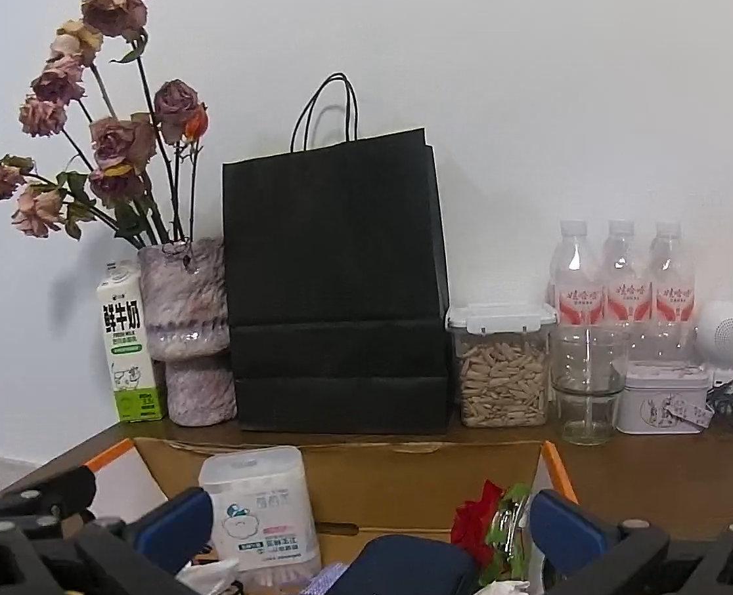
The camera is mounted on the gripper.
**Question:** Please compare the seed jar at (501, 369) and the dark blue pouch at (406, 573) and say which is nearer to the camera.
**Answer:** The dark blue pouch

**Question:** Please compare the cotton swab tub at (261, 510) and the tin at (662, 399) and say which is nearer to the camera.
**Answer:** The cotton swab tub

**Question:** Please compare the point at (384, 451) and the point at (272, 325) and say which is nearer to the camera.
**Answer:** The point at (384, 451)

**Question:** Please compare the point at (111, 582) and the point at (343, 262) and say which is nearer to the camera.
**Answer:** The point at (111, 582)

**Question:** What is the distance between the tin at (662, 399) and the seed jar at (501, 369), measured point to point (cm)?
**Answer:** Roughly 18.3 centimeters

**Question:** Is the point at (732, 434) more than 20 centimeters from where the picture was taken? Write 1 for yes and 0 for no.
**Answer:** 1

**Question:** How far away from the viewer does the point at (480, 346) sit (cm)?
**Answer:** Roughly 51.2 centimeters

